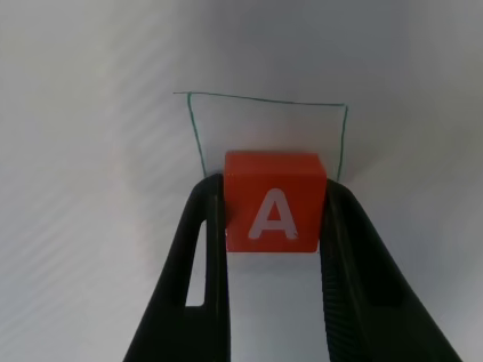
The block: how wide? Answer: 2.9 centimeters
